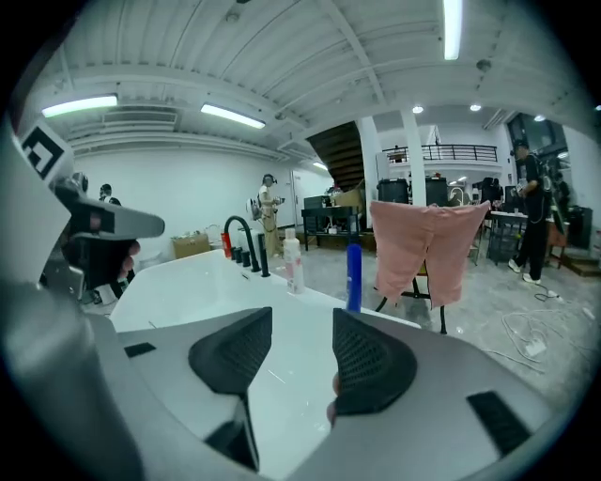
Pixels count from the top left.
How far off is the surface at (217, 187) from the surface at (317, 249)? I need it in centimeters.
Roughly 276.1 cm.
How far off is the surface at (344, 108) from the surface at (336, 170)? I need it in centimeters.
Roughly 200.1 cm.
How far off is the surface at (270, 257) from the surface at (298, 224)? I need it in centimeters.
Roughly 274.0 cm.
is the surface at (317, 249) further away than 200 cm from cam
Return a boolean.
True
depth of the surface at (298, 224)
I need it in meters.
Roughly 5.312 m.
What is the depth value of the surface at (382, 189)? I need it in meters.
Roughly 2.429 m.
